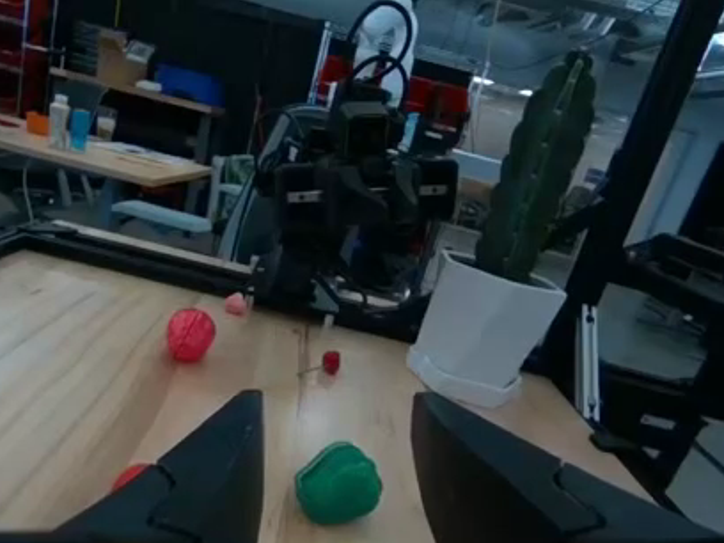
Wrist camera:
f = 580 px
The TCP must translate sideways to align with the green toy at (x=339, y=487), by 24 mm to the right.
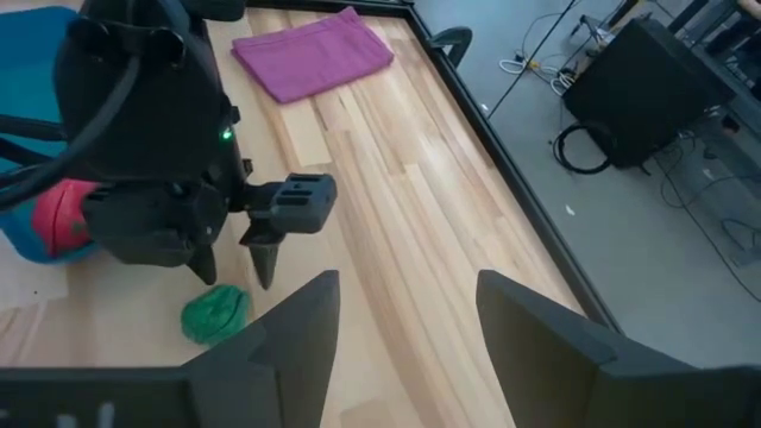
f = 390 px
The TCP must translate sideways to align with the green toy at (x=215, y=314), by 143 mm to the left.
